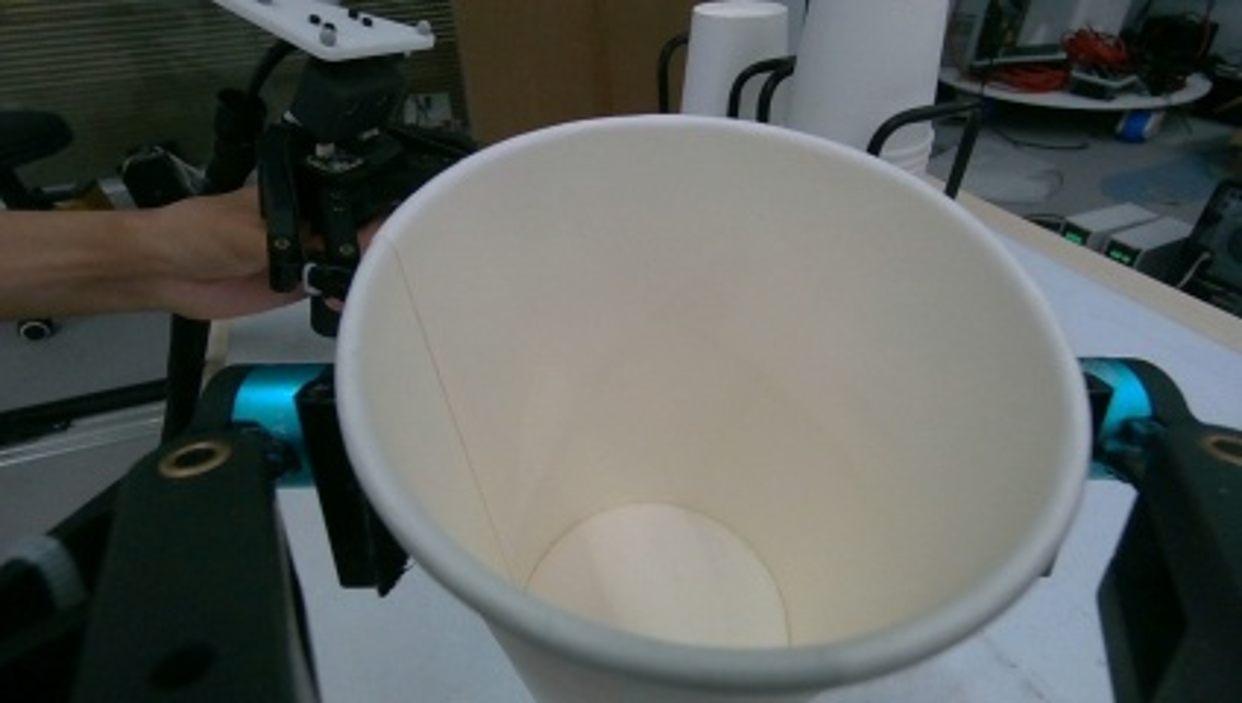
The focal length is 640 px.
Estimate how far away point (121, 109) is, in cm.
226.9
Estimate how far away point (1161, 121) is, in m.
2.285
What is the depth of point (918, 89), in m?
0.287
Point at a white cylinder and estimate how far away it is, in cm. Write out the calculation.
Position in the image: (868, 48)
Edges: (798, 58), (937, 80)
Apparent size = sqrt((937 - 798)^2 + (80 - 58)^2) = 141 px
Real size ≈ 6.3 cm
Depth = focal length * real size / apparent size = 640 * 6.3 / 141 = 28.6 cm
